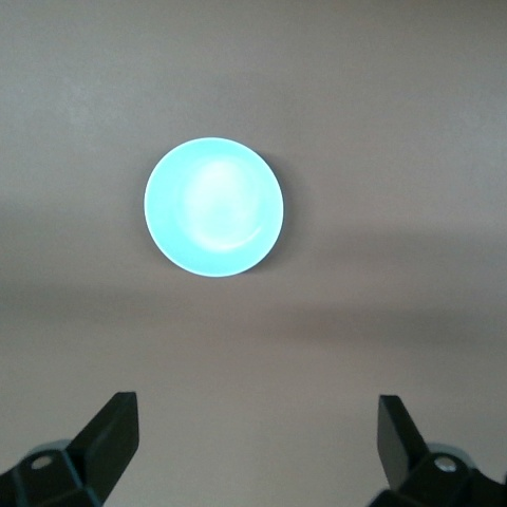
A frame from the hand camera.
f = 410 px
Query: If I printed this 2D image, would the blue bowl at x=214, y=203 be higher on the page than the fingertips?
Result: yes
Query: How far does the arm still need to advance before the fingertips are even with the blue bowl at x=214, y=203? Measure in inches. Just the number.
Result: 9.0
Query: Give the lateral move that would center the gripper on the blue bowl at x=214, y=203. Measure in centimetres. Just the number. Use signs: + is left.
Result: 5.6
